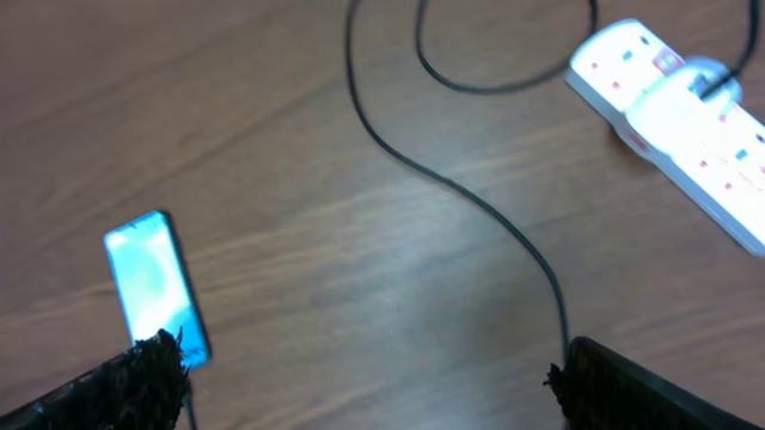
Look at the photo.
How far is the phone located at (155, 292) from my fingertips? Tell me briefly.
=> About 36 cm from the phone located at (155, 292).
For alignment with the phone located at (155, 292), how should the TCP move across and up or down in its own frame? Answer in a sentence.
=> Move the gripper 22 cm to the left and 16 cm down.
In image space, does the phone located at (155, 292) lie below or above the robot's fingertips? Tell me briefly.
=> In the image, the phone located at (155, 292) is above the robot's fingertips.
